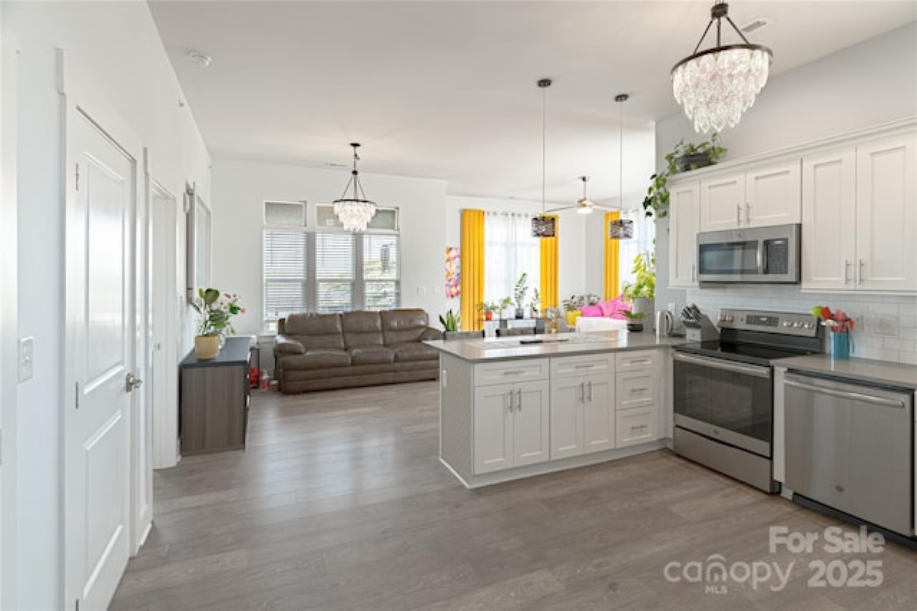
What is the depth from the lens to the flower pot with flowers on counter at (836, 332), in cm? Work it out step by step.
Edge pixels: (826, 306), (847, 359)
True span across the line of sight ~ 38.3 cm
Apparent span = sqrt((847 - 826)**2 + (359 - 306)**2) = 57 px
Focal length ~ 480 px
Distance from the camera = focal length * true span / apparent span = 480 * 38.3 / 57 = 322.5 cm
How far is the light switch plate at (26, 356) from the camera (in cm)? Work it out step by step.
Edge pixels: (25, 337), (25, 381)
True span across the line of sight ~ 13.0 cm
Apparent span = 381 - 337 = 44 px
Distance from the camera = focal length * true span / apparent span = 480 * 13.0 / 44 = 141.8 cm
